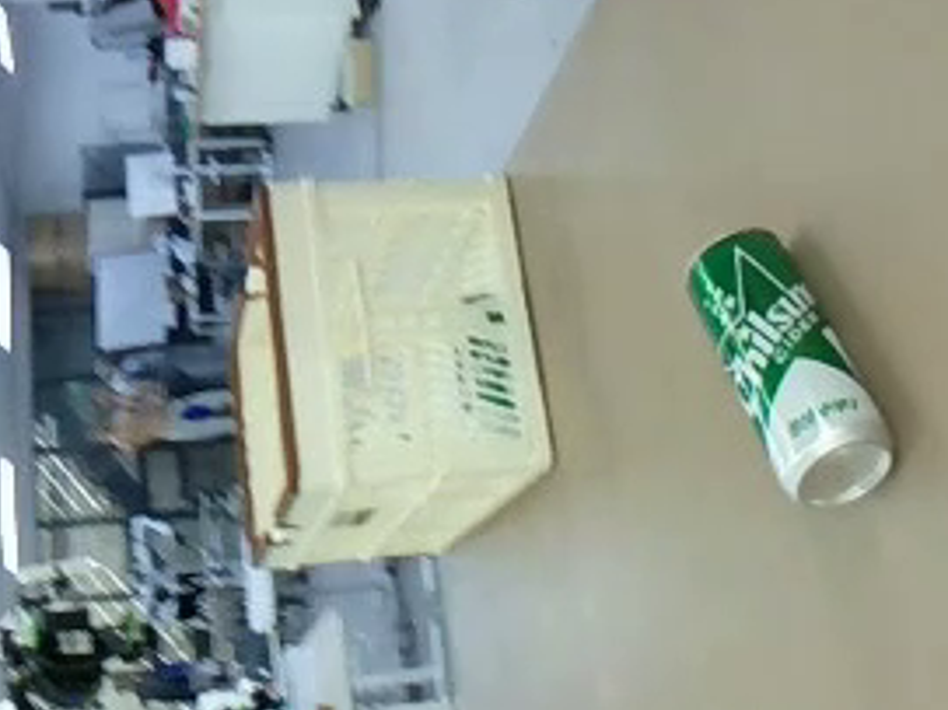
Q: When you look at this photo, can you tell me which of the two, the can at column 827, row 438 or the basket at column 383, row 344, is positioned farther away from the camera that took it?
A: The basket, by depth.
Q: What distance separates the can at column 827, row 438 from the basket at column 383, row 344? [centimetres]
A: I'd say 49.5 cm.
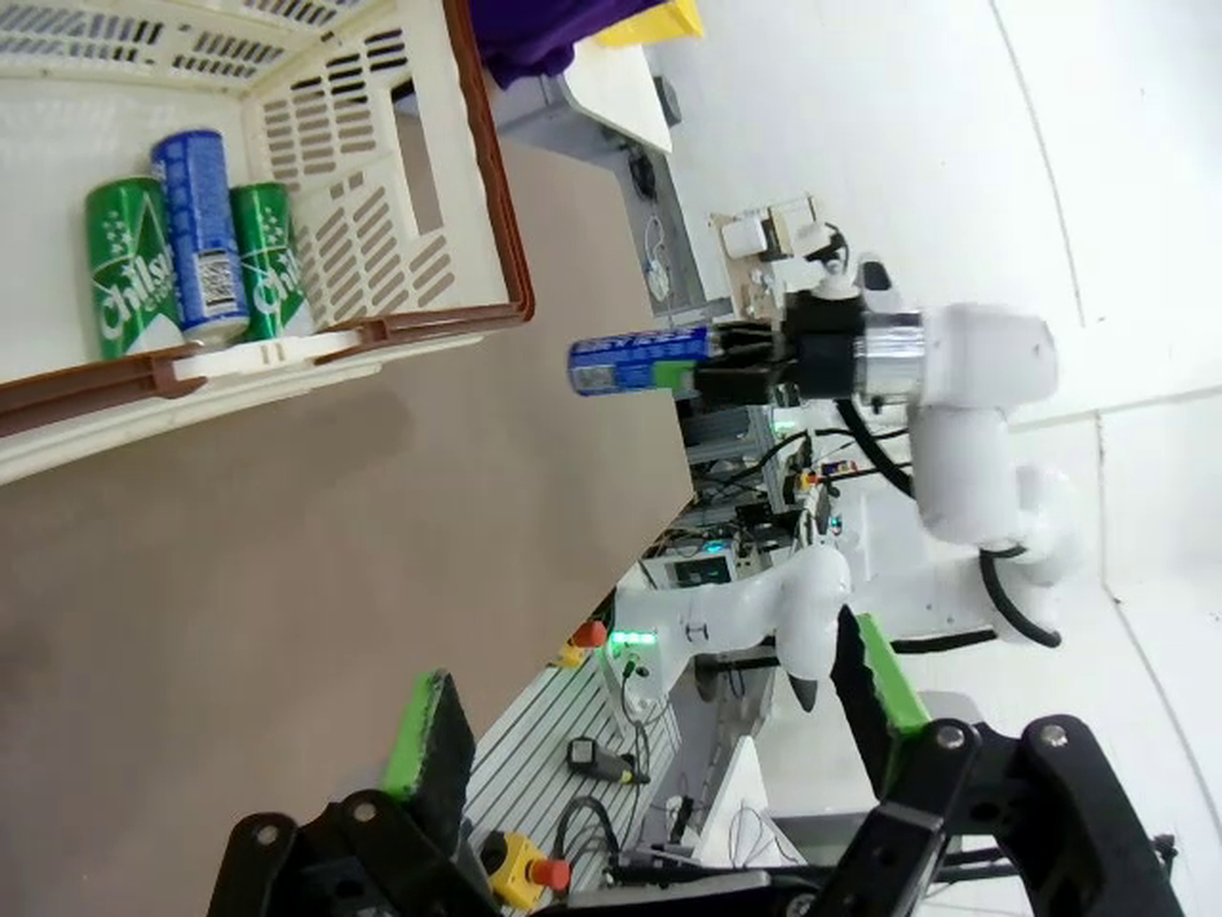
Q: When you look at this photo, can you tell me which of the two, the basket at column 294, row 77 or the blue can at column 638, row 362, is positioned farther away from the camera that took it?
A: The blue can, by depth.
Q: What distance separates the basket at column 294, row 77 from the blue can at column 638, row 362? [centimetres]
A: I'd say 36.2 cm.
